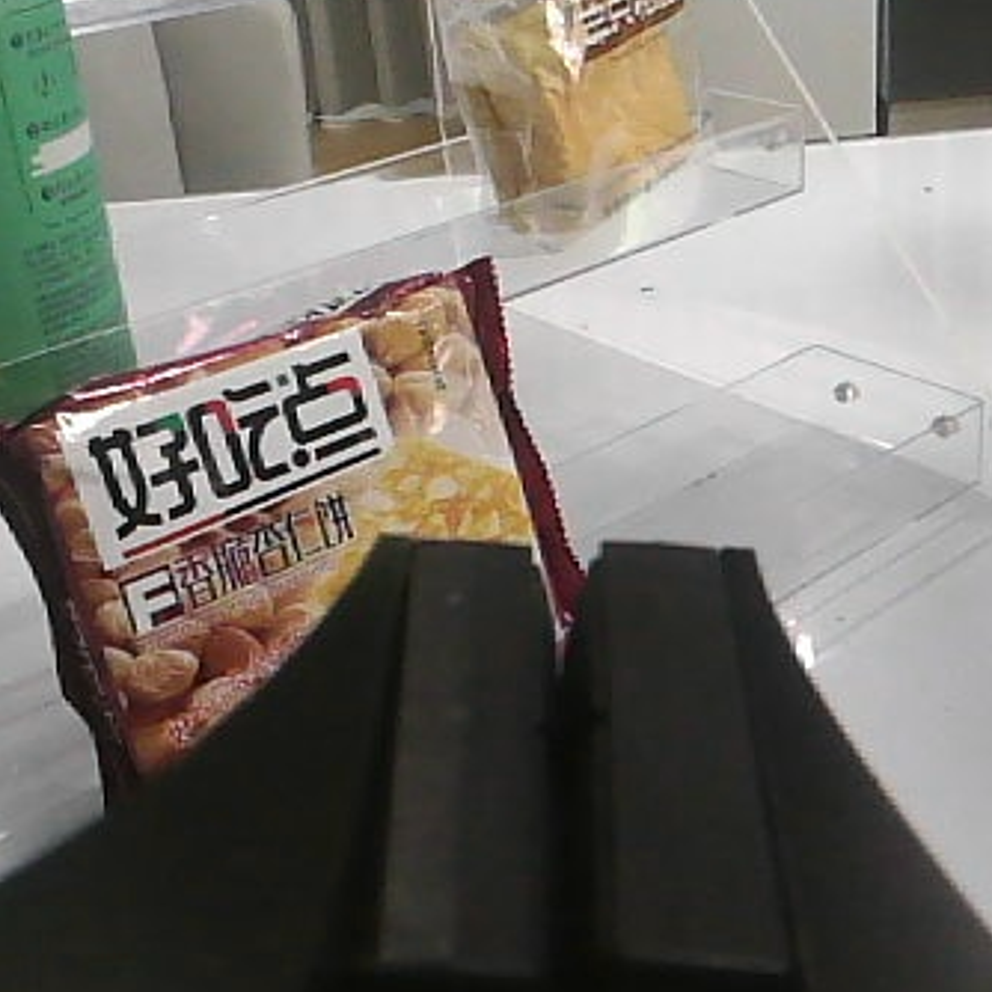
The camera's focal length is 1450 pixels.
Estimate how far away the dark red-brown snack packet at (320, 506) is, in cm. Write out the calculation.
Real size ≈ 13.5 cm
Opposite edges: (48, 610), (525, 428)
Size in the image = sqrt((525 - 48)^2 + (610 - 428)^2) = 511 px
Depth = focal length * real size / size in the image = 1450 * 13.5 / 511 = 38.3 cm
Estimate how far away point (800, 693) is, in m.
0.095
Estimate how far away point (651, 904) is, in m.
0.074
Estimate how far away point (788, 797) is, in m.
0.084
